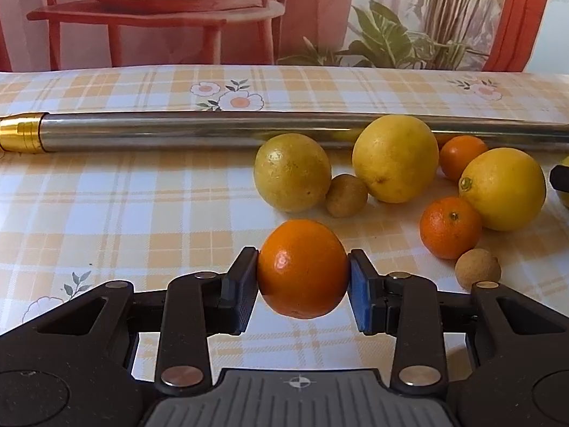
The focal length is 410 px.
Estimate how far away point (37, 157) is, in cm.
25.9
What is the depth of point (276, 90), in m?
0.364
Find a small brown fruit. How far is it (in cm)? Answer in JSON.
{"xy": [477, 265], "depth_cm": 20.3}
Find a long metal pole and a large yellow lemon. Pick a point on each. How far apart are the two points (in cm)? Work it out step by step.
Long metal pole: pixel (129, 129), depth ≈ 26.2 cm
Large yellow lemon: pixel (396, 153), depth ≈ 23.5 cm
Offset across the image ≈ 17.5 cm
Depth offset = 26.2 − 23.5 = 2.7 cm
Straight-line distance = √(offset across the image² + depth offset²) = √(17.5² + 2.7²) = 17.7 cm
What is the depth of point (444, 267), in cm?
22.7
